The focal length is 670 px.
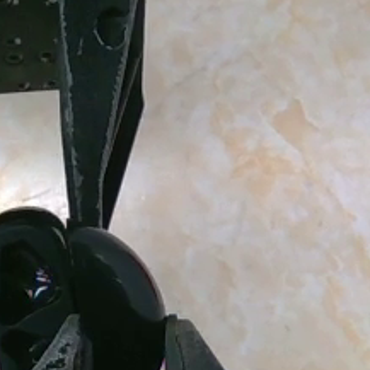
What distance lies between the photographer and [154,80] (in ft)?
1.62

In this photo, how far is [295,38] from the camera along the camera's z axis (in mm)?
518

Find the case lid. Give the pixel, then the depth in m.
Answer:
(117,312), 0.139 m

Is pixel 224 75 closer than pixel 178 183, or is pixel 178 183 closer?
pixel 178 183

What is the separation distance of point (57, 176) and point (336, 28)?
0.796 ft

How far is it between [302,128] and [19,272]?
35.8 cm

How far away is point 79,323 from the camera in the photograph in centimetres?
13.6

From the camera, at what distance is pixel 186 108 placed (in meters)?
0.48

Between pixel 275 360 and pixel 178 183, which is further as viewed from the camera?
pixel 178 183

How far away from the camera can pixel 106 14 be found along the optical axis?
155 millimetres

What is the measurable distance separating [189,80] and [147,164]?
2.98 inches

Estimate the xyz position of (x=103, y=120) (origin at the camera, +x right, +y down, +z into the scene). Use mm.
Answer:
(-20, -16, 166)

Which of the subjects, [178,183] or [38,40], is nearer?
[38,40]

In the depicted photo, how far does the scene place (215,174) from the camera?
463 millimetres

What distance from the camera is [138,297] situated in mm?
138

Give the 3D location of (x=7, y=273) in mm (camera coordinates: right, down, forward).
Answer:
(-41, 21, 152)

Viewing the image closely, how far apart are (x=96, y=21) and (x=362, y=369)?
32.3cm

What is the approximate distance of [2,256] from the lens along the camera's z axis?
6.00 inches
